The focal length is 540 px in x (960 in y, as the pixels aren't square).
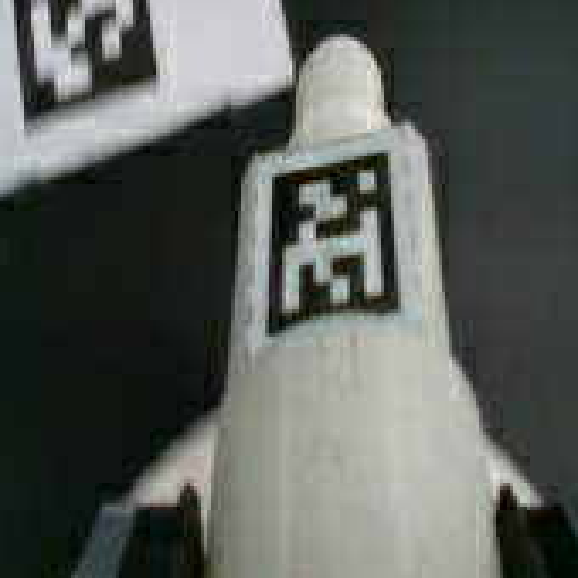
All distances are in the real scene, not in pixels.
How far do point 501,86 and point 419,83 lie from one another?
3.4 cm

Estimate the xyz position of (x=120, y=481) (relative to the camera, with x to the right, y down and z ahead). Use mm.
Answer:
(-55, 35, 180)

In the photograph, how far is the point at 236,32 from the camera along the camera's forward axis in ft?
0.68

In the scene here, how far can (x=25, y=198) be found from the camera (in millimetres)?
193

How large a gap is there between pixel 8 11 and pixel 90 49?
0.03 meters

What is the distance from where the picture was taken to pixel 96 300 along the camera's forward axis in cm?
18.8

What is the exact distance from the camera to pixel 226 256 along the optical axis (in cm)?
19.4

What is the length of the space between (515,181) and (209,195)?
118mm

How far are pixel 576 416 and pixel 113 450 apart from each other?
0.531 feet

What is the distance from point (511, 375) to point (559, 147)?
5.8cm

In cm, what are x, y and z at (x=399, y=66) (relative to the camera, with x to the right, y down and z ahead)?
(4.4, -5.0, 21.0)

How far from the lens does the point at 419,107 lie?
0.21 metres

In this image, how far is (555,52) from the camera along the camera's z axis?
0.707 feet

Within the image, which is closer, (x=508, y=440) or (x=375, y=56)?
(x=508, y=440)

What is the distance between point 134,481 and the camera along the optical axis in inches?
7.08

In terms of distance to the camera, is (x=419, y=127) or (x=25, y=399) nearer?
(x=25, y=399)

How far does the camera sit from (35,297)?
18.8 cm

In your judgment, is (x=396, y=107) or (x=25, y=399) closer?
(x=25, y=399)

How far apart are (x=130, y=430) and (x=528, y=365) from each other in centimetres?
14.1

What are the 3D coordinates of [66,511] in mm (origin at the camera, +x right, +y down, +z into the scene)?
(-71, 40, 177)

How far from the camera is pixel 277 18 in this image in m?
0.21
